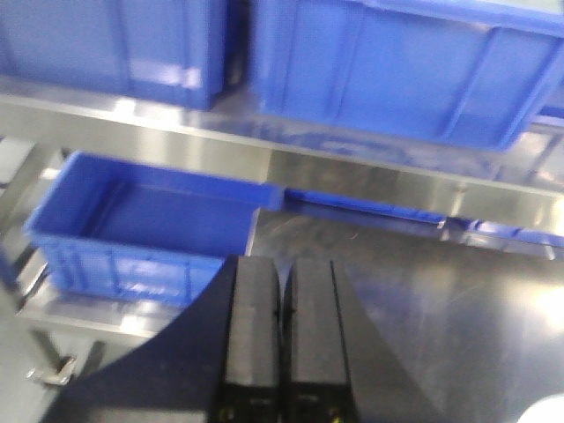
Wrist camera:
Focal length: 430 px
| the surface at (473,55) or the surface at (39,332) in front | surface at (473,55) |
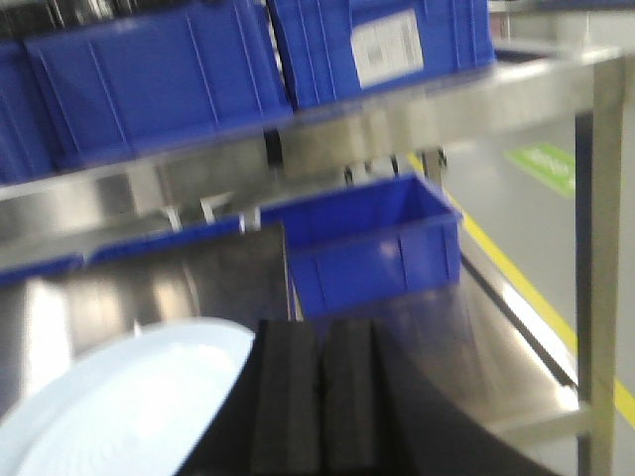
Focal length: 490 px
| the surface at (289,359) or the surface at (409,462) in front | surface at (409,462) |
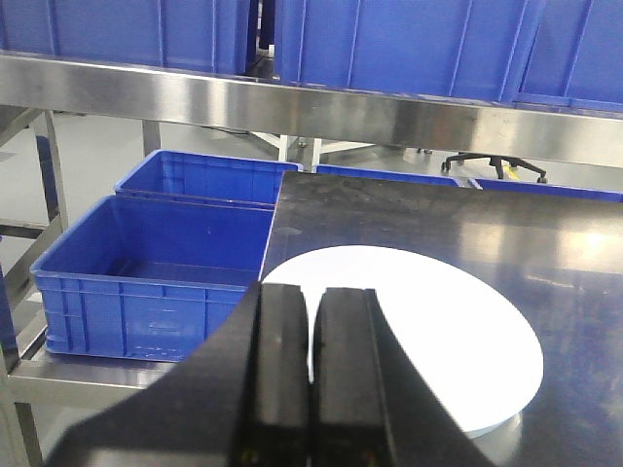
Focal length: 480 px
| the surface at (394,189) or the surface at (276,168) in front | surface at (394,189) |
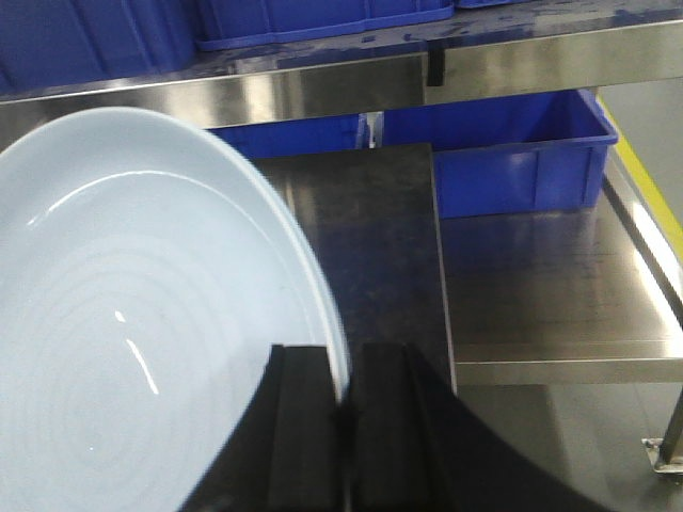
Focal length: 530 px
| the surface at (557,80) or the surface at (129,141) in front | surface at (129,141) |
